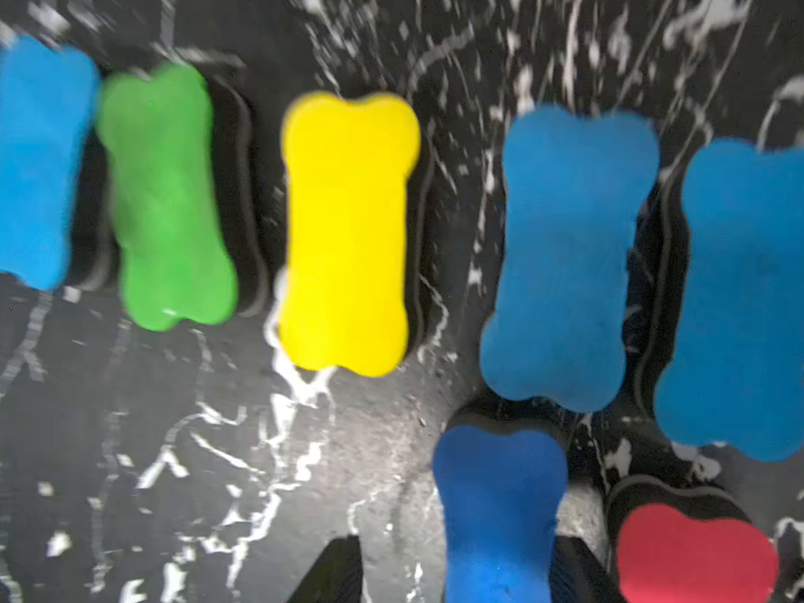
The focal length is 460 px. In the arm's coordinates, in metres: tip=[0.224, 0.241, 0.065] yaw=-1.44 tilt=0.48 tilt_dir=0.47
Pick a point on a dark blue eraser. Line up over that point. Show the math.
Dark blue eraser: at (499, 564)
Spot straight below the gripper: (474, 514)
Offset right in the image ≈ 0.006 m
Offset up in the image ≈ -0.013 m
Image right, in the arm's axes = (cos(yaw), sin(yaw)) = (cos(-1.44), sin(-1.44)) = (0.130, -0.991)
Image up, in the arm's axes = (-sin(yaw), cos(yaw)) = (0.991, 0.130)
Move = offset right · image right + offset up · image up = 0.006 · (0.130, -0.991) + (-0.013) · (0.991, 0.130) = (-0.012, -0.008) m
Goal = tip + move = (0.224, 0.241) + (-0.012, -0.008) = (0.212, 0.233) m
Length of the move = √((-0.012)² + (-0.008)²) = 0.014 m
Lined up before the move (within 0.02 m)? 0.014 < 0.02, so yes
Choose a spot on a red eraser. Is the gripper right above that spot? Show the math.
Red eraser: at (691, 592)
Spot straight below the gripper: (474, 514)
Offset right in the image ≈ 0.055 m
Offset up in the image ≈ -0.019 m
Image right, in the arm's axes = (cos(yaw), sin(yaw)) = (cos(-1.44), sin(-1.44)) = (0.130, -0.991)
Image up, in the arm's axes = (-sin(yaw), cos(yaw)) = (0.991, 0.130)
Move = offset right · image right + offset up · image up = 0.055 · (0.130, -0.991) + (-0.019) · (0.991, 0.130) = (-0.012, -0.057) m
Goal = tip + move = (0.224, 0.241) + (-0.012, -0.057) = (0.212, 0.184) m
Length of the move = √((-0.012)² + (-0.057)²) = 0.058 m
Lined up (within 0.02 m)? 0.058 ≥ 0.02, so no
